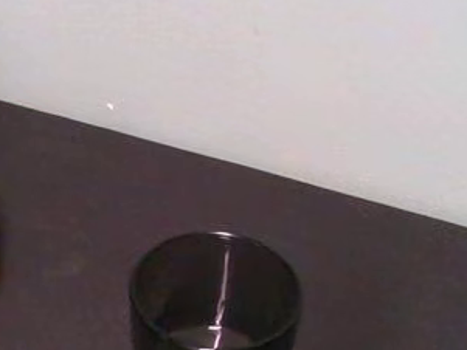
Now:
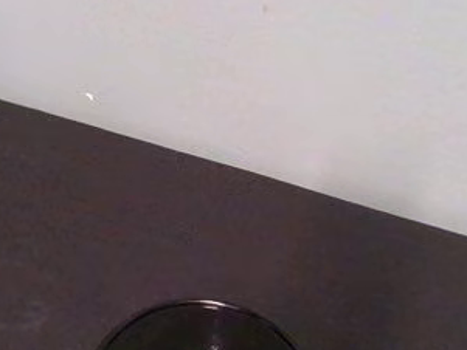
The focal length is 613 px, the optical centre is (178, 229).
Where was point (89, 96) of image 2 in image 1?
[109, 106]
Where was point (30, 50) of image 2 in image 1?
[61, 67]
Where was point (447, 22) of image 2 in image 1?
[394, 41]
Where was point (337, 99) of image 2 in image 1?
[312, 104]
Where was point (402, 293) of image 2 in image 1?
[364, 252]
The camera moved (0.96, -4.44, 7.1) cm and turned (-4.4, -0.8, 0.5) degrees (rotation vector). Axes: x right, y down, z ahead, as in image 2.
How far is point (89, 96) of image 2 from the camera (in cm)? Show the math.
Match in image 1: (109, 106)
Lens distortion: small
With the camera's turn undone = (109, 106) rotated by (4.4, 0.8, -0.5) degrees = (115, 57)
Shift in y = 57 − 96 = -39 px
Pixels from centre = 57 − 229 = -172 px
Depth = (focal length × move down − pixels from centre × move ahead) ÷ shift = (613 × (-4.44) − (-172) × 7.1) ÷ (-39) = (-2721.72 − (-1221.2)) ÷ (-39) = -1500.52 ÷ (-39) = 38.5 cm
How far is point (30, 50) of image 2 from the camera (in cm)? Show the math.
Match in image 1: (61, 67)
Lens distortion: small
With the camera's turn undone = (61, 67) rotated by (4.4, 0.8, -0.5) degrees = (66, 17)
Shift in x = 66 − 30 = 36 px
Pixels from centre = 66 − 178 = -112 px
Depth = (focal length × move right − pixels from centre × move ahead) ÷ shift = (613 × 0.96 − (-112) × 7.1) ÷ 36 = (588.48 − (-795.2)) ÷ 36 = 1383.68 ÷ 36 = 38.4 cm
